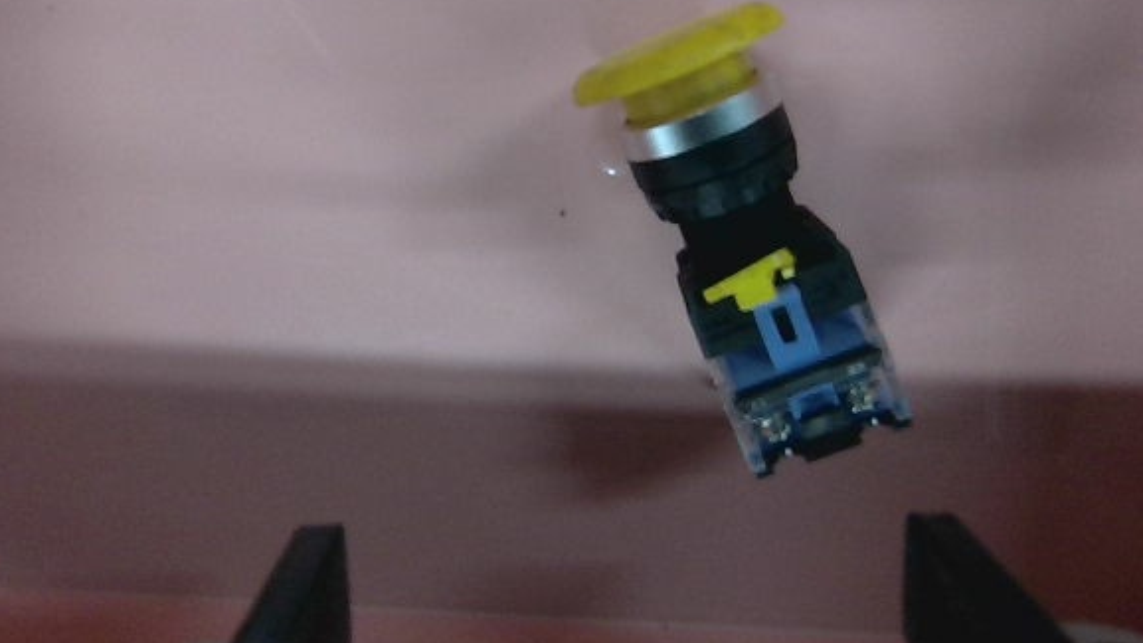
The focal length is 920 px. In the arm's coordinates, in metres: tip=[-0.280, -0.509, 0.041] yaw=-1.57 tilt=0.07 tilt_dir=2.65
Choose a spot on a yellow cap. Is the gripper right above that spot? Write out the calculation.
Yellow cap: at (687, 70)
Going straight down, the gripper lands at: (614, 447)
Error right in the picture ≈ 0.011 m
Error up in the picture ≈ 0.081 m
Picture right, in the arm's axes = (cos(yaw), sin(yaw)) = (cos(-1.57), sin(-1.57)) = (0.001, -1.000)
Picture up, in the arm's axes = (-sin(yaw), cos(yaw)) = (1.000, 0.001)
Move = error right × picture right + error up × picture up = 0.011 × (0.001, -1.000) + 0.081 × (1.000, 0.001) = (0.081, -0.011) m
Target = tip + move = (-0.280, -0.509) + (0.081, -0.011) = (-0.199, -0.520) m
Length of the move = √(0.081² + (-0.011)²) = 0.082 m
Lined up (within 0.02 m)? 0.082 ≥ 0.02, so no
